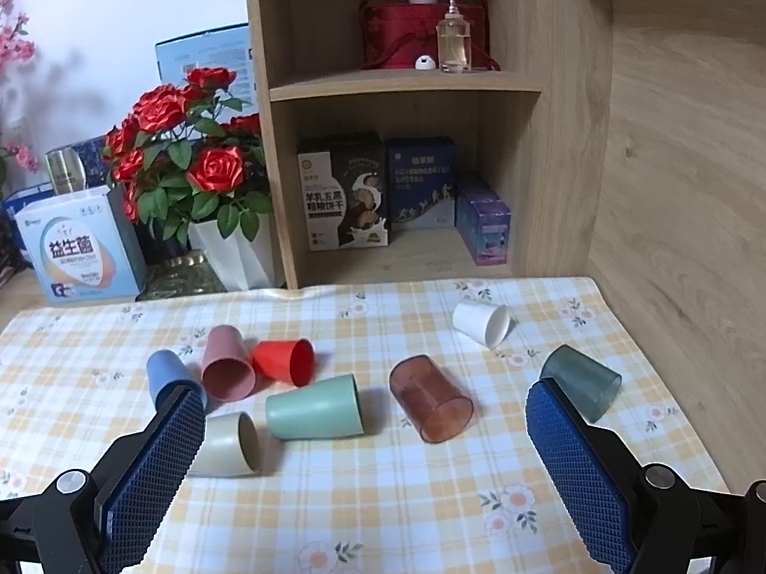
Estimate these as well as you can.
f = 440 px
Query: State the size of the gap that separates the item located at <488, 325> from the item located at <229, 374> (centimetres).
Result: 29.2
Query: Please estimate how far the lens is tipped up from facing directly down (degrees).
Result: 57
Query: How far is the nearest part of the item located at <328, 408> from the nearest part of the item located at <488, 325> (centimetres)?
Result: 21.0
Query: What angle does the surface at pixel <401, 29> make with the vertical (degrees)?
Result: 7
